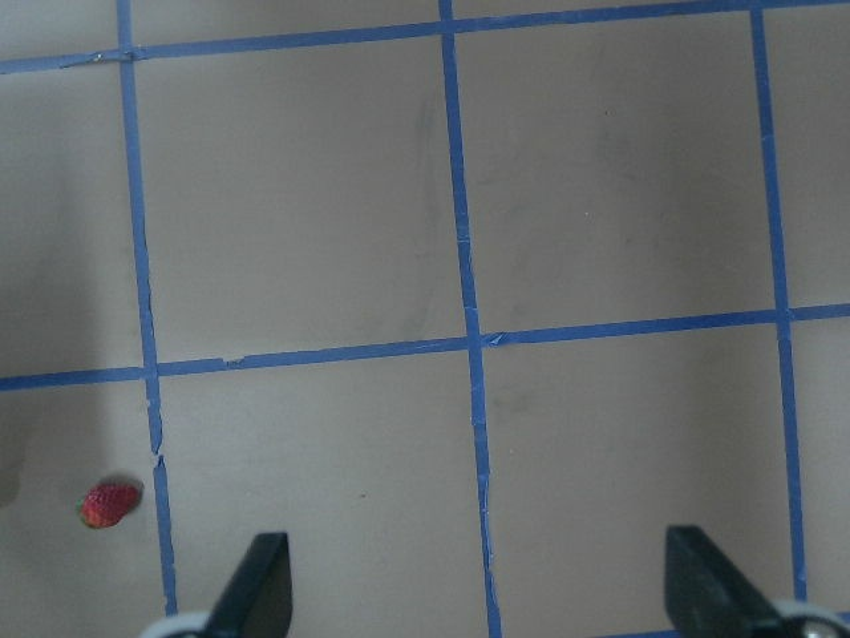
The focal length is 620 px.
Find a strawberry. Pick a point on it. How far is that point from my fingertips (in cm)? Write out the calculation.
Where the fingertips would meet: pixel (473, 543), depth ≈ 16.0 cm
Strawberry: pixel (108, 501), depth ≈ 43.9 cm
Forward = object depth - fingertip depth = 43.9 - 16.0 = 27.9 cm
Right of the fingertips ≈ -24.0 cm
Down from the fingertips ≈ 7.1 cm
Straight-line distance = sqrt(forward^2 + right^2 + down^2) = sqrt(27.9^2 + (-24.0)^2 + 7.1^2) = 37.5 cm
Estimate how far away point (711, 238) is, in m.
0.464
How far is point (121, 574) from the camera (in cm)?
46.3
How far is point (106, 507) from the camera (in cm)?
43.7
